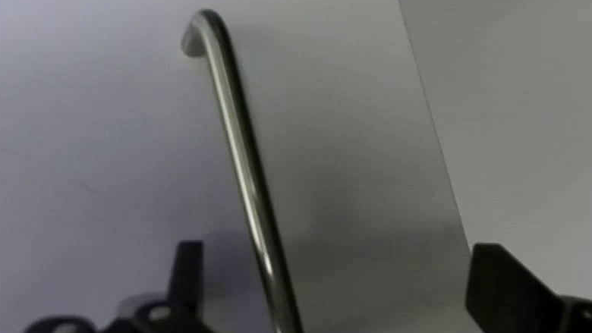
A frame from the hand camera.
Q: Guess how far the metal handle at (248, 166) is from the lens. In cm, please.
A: That's 14.9 centimetres.
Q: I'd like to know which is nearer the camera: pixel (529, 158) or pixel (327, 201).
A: Looks like pixel (327, 201).
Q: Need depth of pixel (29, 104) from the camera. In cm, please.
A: I'd estimate 16.6 centimetres.
